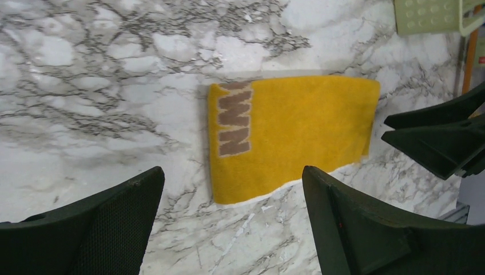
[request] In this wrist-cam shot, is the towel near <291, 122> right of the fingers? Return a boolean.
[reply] True
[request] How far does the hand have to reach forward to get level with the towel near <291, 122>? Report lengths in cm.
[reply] Around 11.7 centimetres
